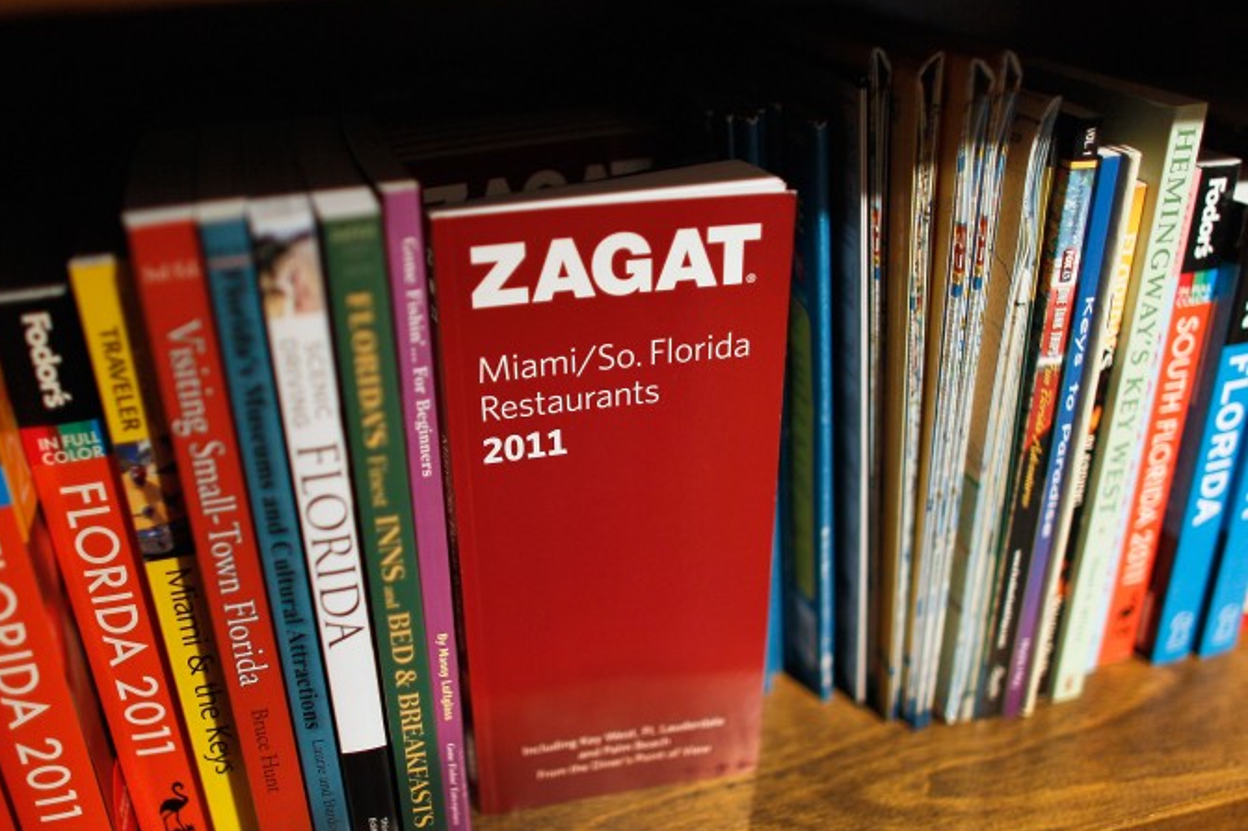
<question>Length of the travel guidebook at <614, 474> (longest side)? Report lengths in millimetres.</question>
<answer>My estimate is 203 millimetres.</answer>
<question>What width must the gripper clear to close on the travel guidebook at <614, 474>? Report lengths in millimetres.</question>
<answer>I'd estimate 107 millimetres.</answer>
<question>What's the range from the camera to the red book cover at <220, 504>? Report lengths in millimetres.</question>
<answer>Somewhere near 483 millimetres.</answer>
